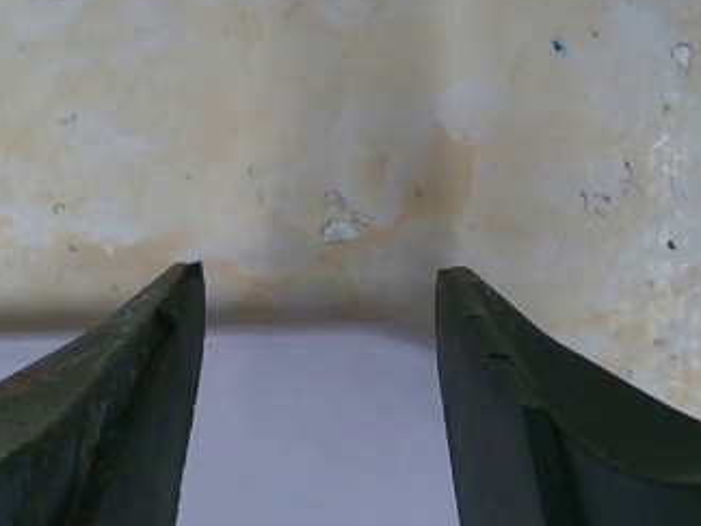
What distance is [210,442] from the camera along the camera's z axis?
20.9 centimetres

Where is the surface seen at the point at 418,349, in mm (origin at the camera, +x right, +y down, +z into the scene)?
(16, 19, 198)

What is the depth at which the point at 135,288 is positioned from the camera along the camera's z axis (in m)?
0.205

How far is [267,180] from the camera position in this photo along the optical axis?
0.195 m

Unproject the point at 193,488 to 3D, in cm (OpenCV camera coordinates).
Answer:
(-3.8, 5.4, 21.3)

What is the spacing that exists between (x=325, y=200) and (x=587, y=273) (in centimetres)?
6.1

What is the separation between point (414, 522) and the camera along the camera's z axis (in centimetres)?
20.7

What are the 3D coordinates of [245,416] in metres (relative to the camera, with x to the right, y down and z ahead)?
(-0.025, 0.036, 0.207)

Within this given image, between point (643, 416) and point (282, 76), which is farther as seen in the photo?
point (282, 76)

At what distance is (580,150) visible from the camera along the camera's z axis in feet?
0.606

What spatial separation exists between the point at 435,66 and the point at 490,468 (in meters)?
0.106

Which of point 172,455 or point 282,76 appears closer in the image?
point 172,455

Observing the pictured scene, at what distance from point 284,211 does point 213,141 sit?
0.023m

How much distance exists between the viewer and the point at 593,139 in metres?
0.184

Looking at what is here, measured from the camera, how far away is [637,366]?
0.195 m

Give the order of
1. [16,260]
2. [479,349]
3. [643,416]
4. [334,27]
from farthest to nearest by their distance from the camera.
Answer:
[16,260], [334,27], [479,349], [643,416]

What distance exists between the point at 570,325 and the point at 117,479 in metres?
0.128

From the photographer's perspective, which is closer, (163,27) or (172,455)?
(172,455)

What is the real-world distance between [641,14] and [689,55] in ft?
0.044

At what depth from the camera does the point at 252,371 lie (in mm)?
204

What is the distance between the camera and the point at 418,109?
0.187m

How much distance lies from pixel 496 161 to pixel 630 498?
0.447 ft

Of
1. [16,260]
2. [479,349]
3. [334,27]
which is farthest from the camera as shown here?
[16,260]
